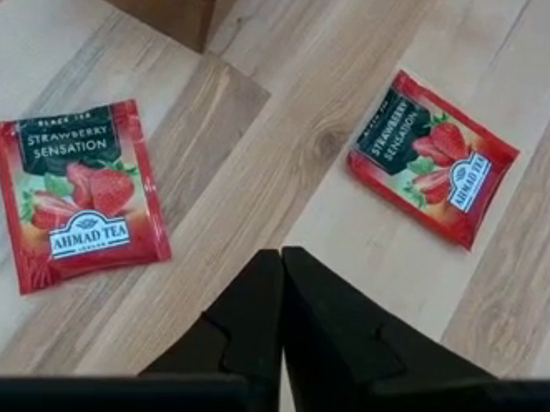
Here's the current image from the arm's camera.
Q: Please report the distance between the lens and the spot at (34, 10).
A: Approx. 24.4 centimeters
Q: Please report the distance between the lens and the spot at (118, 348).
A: Approx. 22.5 centimeters
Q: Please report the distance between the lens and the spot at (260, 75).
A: Approx. 26.6 centimeters
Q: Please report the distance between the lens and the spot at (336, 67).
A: Approx. 27.7 centimeters
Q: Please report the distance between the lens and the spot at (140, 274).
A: Approx. 23.3 centimeters
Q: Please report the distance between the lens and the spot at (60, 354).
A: Approx. 21.9 centimeters
